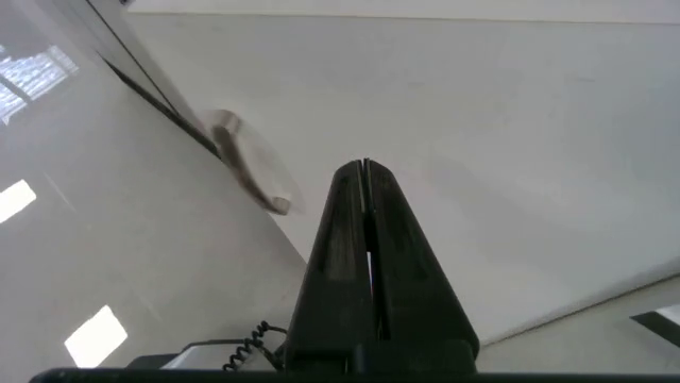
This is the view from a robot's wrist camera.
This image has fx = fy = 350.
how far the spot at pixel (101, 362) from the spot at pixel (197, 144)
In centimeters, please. Straight line: 66.4 cm.
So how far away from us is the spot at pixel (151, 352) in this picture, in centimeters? Around 87.6 cm.
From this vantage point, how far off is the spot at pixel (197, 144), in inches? Looks like 45.2 in.
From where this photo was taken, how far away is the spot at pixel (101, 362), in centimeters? That's 89.5 cm.
